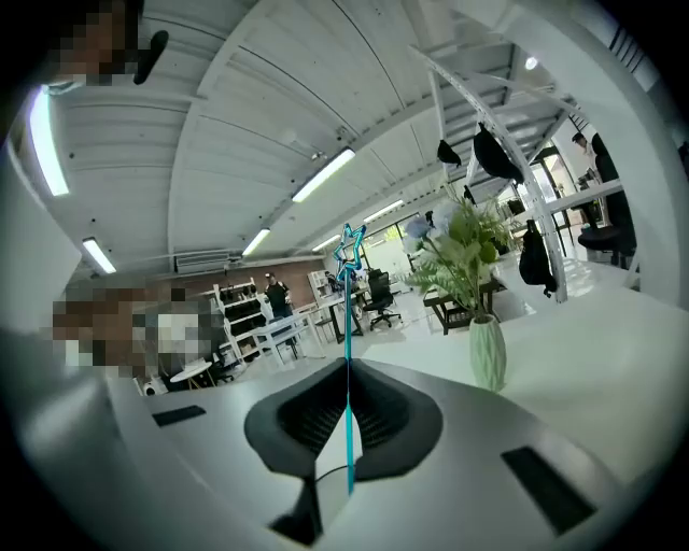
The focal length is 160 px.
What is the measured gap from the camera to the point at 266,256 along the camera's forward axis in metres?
5.242

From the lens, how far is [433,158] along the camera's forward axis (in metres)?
3.208

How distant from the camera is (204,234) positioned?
2973 mm

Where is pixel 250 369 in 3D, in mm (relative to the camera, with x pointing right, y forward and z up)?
(-2141, 3094, -2111)

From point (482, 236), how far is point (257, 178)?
10.115 feet

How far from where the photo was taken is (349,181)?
3378 mm

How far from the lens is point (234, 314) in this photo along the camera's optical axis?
12.982 feet

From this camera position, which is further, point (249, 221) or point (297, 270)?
point (297, 270)

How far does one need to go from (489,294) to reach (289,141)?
2580mm

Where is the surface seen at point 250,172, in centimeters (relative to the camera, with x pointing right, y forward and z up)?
(-148.3, 209.0, 163.3)

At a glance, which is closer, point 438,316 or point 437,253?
point 437,253

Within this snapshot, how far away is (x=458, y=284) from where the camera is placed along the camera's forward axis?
0.217 meters

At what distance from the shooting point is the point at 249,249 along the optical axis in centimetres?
390.7

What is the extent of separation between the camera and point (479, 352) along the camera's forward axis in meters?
0.180

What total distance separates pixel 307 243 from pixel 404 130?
13.531 feet

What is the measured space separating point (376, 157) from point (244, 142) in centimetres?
238.9
